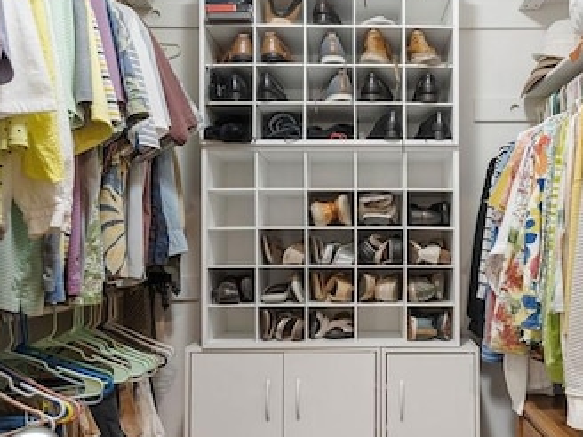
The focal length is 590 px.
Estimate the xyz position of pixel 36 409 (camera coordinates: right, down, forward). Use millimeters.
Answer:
(-537, 411, 1344)

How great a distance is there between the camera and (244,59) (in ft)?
6.94

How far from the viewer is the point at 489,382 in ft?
7.27

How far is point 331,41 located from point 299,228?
2.20ft

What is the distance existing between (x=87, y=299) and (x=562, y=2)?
1985 millimetres

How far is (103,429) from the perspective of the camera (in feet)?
5.51

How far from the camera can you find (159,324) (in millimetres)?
2366

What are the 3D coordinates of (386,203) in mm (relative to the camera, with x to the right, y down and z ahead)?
(349, -54, 2126)

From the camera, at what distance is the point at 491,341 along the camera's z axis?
1614 mm

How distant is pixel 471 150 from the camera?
2297 millimetres

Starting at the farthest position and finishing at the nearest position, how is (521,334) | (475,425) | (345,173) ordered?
1. (345,173)
2. (475,425)
3. (521,334)

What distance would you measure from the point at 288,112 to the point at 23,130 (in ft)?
4.00

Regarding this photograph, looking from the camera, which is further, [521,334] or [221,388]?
[221,388]

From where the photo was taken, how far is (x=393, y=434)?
1.93 m

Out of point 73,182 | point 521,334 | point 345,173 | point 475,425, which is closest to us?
point 73,182

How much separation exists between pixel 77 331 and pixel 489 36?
1830 mm

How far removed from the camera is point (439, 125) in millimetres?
2049

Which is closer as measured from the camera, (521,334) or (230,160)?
(521,334)

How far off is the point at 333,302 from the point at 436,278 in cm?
40

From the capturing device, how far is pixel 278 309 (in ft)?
7.05

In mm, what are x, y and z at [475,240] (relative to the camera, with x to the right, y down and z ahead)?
(668, 80, 2080)

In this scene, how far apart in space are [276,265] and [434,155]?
2.32 ft
